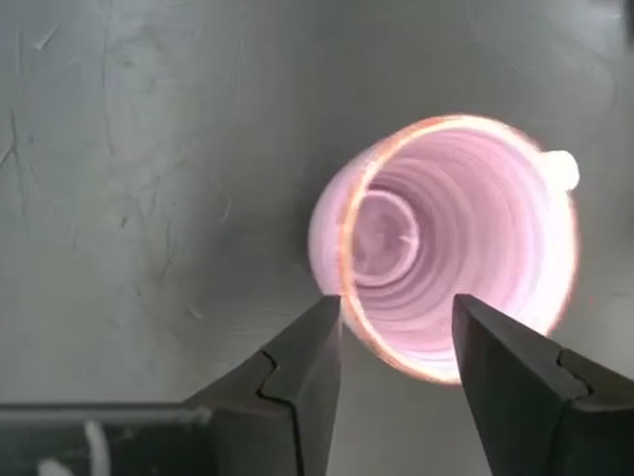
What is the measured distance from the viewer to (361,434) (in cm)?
24.5

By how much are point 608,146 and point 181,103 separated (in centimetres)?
27.4

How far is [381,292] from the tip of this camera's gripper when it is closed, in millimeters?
111

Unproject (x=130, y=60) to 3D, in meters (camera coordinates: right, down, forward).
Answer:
(-0.089, -0.085, 0.214)

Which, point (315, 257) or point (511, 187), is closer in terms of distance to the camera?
point (511, 187)

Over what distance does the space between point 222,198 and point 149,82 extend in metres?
0.065

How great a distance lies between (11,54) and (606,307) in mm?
372

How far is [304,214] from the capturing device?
0.234 m

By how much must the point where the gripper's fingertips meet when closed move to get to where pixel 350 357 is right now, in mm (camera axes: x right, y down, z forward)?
(-2, 48, 134)

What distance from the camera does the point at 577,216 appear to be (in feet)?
0.892

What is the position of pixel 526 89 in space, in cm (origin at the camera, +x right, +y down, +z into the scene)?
(13.4, -9.5, 26.1)

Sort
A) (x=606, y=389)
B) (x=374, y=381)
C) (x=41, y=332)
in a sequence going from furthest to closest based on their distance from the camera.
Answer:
(x=374, y=381)
(x=41, y=332)
(x=606, y=389)

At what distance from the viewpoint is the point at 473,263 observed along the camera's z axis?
174 millimetres

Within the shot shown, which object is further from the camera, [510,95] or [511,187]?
[510,95]

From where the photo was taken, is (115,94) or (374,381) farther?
(374,381)

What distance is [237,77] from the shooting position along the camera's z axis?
0.735 ft

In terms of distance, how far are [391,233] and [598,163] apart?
0.559 ft

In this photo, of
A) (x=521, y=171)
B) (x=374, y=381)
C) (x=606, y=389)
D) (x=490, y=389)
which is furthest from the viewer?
(x=374, y=381)

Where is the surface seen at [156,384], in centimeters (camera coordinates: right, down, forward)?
(-7.9, 7.3, 22.1)

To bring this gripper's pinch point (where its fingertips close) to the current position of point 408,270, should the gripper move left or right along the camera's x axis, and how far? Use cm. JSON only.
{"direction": "right", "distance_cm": 2.6}

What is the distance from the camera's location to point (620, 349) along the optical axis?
11.21 inches

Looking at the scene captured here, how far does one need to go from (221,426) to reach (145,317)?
19.9cm

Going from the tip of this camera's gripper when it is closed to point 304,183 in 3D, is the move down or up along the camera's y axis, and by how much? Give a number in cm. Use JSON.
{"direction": "up", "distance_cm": 5.0}

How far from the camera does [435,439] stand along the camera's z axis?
25.5 centimetres

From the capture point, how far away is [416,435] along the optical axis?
253 mm

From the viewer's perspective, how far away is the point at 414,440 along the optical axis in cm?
25.2

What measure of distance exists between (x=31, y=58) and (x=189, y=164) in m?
0.080
